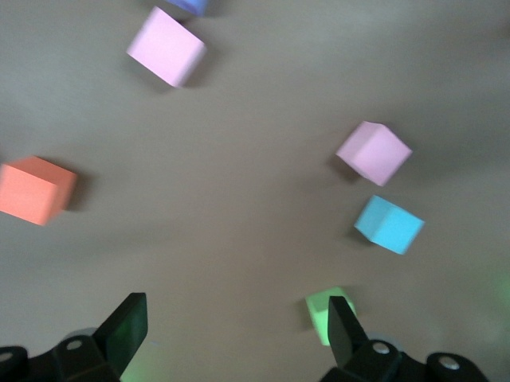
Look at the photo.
If someone named the wrong side of the orange cube at (x=36, y=187) for the light blue block at (x=385, y=223) from the camera's view, which side would the error say: right or left?
left

If you rotated this photo by 180 degrees, would the pink block at (x=163, y=47) be the lower of the two, compared with the light blue block at (x=385, y=223)?
yes

If you stood behind the lens, would the orange cube at (x=36, y=187) be on your right compared to the light blue block at (x=385, y=223)?
no

In photo terms, if a rope tied to the pink block at (x=163, y=47) is pulled leftwards, does the pink block at (x=163, y=47) move toward the centre or away from the centre?
away from the centre

